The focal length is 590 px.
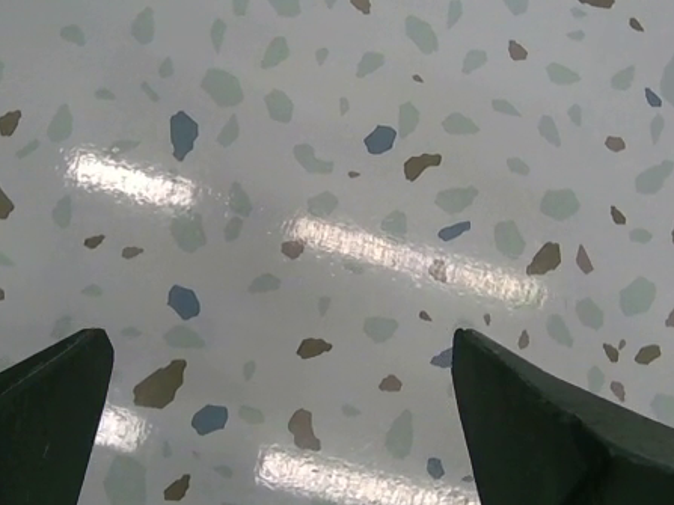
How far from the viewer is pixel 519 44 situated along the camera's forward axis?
0.933 ft

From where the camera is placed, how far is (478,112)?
278 millimetres

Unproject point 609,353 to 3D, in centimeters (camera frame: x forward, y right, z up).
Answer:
(28.1, 12.8, -4.7)

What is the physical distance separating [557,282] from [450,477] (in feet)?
0.334

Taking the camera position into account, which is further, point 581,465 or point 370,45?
point 370,45

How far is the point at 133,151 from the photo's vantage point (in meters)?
0.252

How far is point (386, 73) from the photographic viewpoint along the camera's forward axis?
0.273 metres

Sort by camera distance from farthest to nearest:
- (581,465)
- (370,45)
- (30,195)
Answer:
(370,45) > (30,195) > (581,465)

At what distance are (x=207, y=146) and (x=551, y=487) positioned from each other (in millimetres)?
205

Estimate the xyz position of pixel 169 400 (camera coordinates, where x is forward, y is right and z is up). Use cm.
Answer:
(24.7, -7.1, -6.3)

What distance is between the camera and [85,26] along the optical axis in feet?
0.826

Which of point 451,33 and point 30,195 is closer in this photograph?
point 30,195

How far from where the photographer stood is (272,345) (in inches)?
10.05

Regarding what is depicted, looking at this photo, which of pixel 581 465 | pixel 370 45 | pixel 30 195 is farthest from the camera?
pixel 370 45

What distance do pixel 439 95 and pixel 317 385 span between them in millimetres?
144

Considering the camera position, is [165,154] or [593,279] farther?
[593,279]

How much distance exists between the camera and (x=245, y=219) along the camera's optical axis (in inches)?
10.13

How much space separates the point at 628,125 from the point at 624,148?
1.2cm

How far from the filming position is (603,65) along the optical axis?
0.954ft

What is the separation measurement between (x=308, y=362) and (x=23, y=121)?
0.529ft

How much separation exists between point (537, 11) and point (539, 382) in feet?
0.775

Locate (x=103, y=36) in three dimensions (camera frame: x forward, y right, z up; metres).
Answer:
(0.253, -0.103, 0.095)

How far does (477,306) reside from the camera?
0.272m
